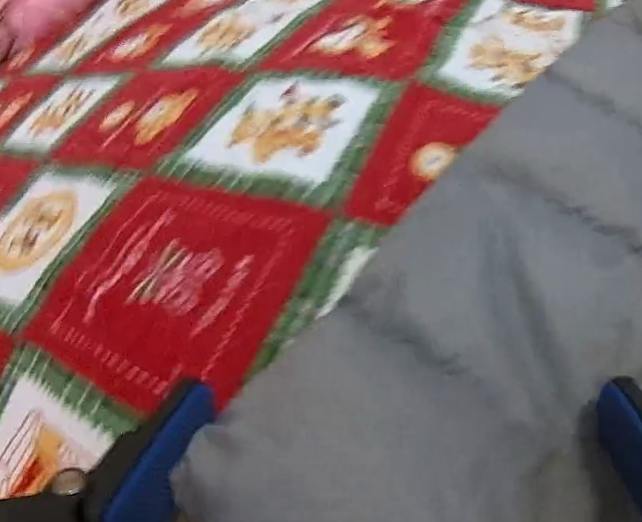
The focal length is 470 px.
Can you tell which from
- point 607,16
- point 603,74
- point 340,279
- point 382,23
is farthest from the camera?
point 382,23

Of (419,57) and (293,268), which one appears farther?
(419,57)

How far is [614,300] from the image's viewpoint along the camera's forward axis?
0.11m

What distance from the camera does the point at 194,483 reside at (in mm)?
88

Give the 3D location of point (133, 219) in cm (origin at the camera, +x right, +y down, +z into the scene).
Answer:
(-8.1, -1.7, 19.0)

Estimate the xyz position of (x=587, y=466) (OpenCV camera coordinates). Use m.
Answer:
(0.059, 0.048, 0.088)

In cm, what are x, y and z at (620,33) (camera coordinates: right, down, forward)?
(15.3, -12.1, 18.8)

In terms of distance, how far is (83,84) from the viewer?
30.9cm

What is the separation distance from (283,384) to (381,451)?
1.11 inches

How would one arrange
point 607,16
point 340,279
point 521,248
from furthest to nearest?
1. point 607,16
2. point 340,279
3. point 521,248

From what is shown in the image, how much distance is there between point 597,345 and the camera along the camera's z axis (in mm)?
105

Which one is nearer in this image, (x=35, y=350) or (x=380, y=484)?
(x=380, y=484)

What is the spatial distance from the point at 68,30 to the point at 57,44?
0.116ft

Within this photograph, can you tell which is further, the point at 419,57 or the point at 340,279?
the point at 419,57

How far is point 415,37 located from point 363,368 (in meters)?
0.22

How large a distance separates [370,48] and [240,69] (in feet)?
0.25

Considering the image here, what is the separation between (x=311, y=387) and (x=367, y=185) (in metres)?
0.10

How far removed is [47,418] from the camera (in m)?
0.14

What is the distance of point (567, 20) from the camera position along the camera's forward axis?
0.25 metres

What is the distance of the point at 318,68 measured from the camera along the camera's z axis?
0.24 meters

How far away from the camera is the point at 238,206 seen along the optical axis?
18.3 cm

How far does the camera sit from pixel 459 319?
0.12 meters

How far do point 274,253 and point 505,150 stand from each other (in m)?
0.09
